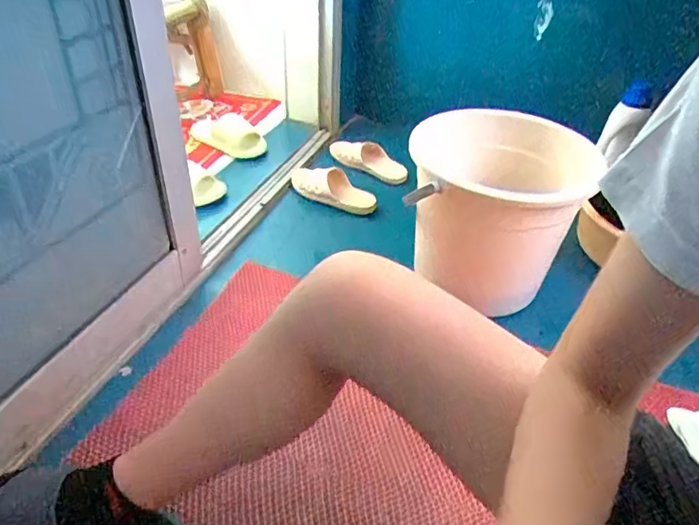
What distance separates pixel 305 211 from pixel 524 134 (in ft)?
1.556

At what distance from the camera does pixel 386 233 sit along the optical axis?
4.038 feet

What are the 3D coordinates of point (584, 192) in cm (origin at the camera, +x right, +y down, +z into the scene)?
(35.3, -10.5, 79.2)

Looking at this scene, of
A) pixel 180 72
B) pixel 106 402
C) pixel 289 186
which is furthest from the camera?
pixel 180 72

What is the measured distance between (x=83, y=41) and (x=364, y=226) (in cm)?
76.1

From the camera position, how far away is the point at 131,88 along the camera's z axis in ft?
2.276

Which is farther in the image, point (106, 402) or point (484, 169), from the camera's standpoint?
point (484, 169)

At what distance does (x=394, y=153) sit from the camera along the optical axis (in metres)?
1.329

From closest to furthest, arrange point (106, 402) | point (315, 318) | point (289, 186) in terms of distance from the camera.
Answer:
1. point (315, 318)
2. point (106, 402)
3. point (289, 186)

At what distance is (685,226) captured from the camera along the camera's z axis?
261 mm

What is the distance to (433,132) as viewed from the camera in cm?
92.4

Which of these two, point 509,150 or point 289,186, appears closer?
point 509,150

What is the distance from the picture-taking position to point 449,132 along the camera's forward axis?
0.947 metres

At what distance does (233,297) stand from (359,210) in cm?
44.4

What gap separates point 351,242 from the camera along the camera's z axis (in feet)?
3.967

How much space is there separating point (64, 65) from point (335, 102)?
36.75 inches

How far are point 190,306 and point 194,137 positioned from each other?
21.69 inches

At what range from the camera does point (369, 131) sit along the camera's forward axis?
131.7 centimetres

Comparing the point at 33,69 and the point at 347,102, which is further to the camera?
the point at 347,102

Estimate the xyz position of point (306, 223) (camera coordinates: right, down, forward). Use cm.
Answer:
(-9.3, -8.5, 114.1)

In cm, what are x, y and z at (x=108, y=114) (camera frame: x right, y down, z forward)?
(-28.4, -17.4, 62.2)

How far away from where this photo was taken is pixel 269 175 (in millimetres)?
1212

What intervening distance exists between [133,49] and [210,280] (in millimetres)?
423
